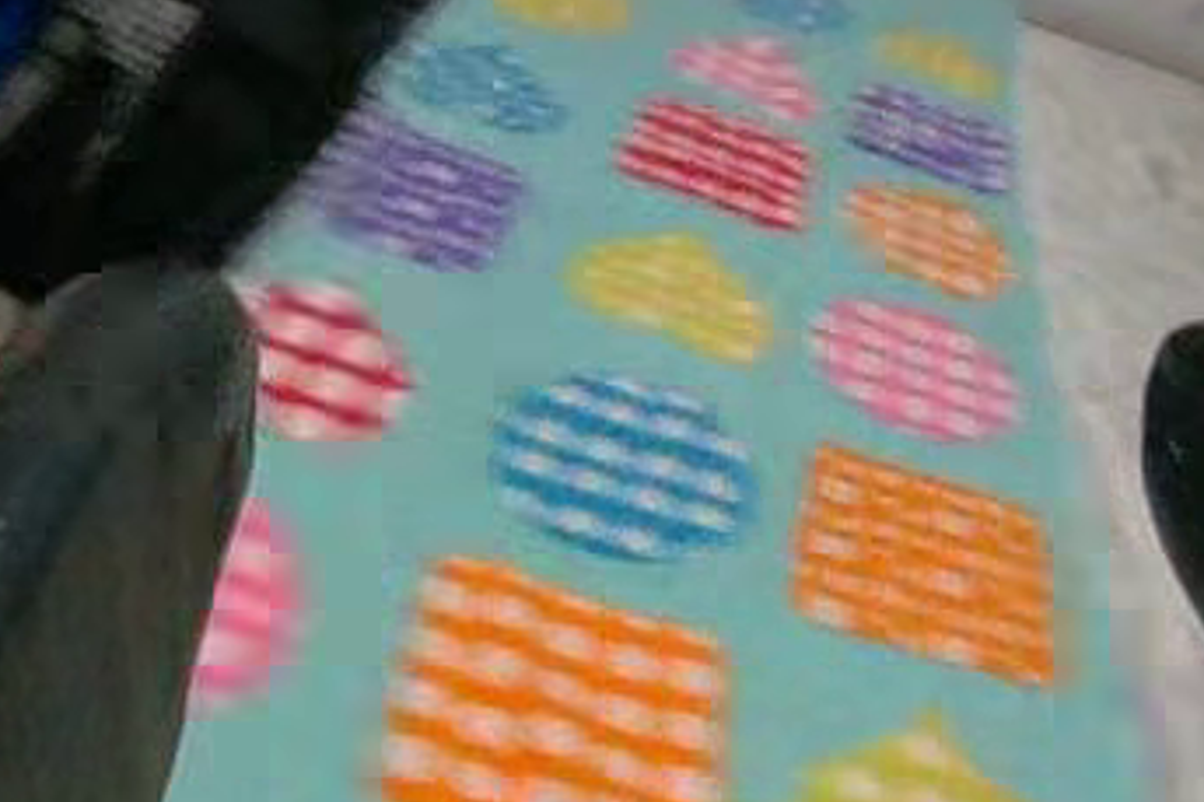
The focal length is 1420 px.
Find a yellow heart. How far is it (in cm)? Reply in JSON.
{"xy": [663, 281], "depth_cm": 85.6}
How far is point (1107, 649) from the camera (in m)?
0.697
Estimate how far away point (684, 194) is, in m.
0.950
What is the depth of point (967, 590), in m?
0.704
